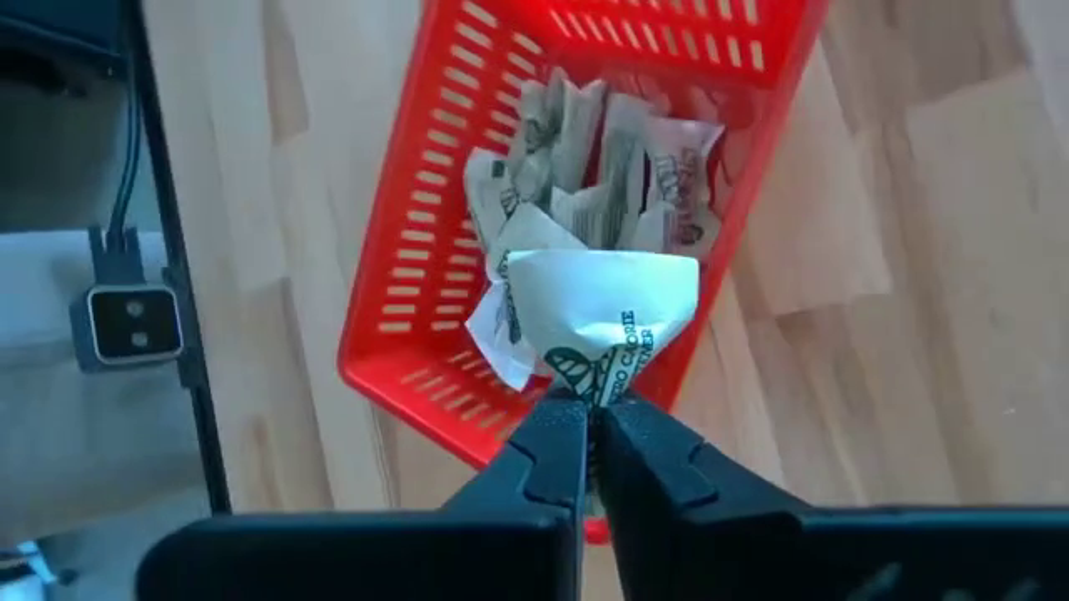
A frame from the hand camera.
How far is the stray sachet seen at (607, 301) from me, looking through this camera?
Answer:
about 9.0 centimeters
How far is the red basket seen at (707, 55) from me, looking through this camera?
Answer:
about 16.9 centimeters
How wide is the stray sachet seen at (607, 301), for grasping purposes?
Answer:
about 2.7 centimeters
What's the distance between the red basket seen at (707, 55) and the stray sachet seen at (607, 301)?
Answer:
about 11.8 centimeters
